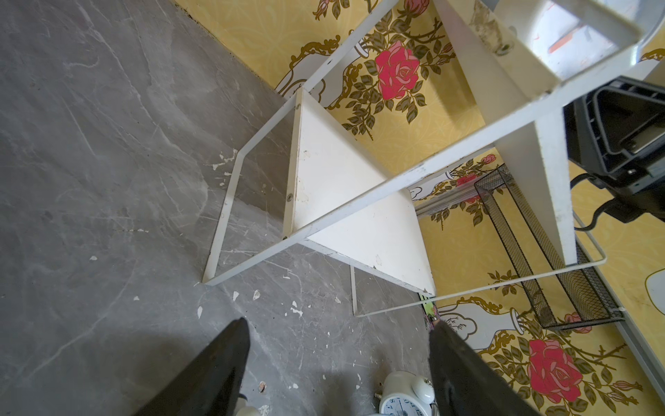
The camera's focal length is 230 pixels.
Input: Wrist camera view: which way, up or down, to aim the gripper at the round white twin-bell alarm clock?
Output: down
Input: The round white twin-bell alarm clock: left or right of the hand?
Output: right
Input: How far forward, along the gripper's axis, is the round white twin-bell alarm clock from the tips of the jaws, in cm?
Output: approximately 13.1 centimeters
